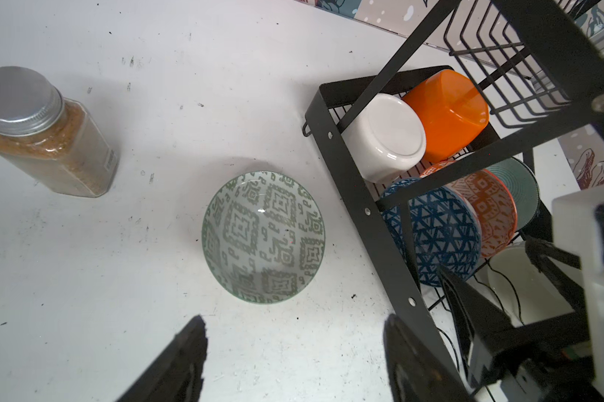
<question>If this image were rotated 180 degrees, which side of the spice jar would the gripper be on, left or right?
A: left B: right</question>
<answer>A</answer>
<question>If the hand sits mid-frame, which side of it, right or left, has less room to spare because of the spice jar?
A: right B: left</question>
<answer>B</answer>
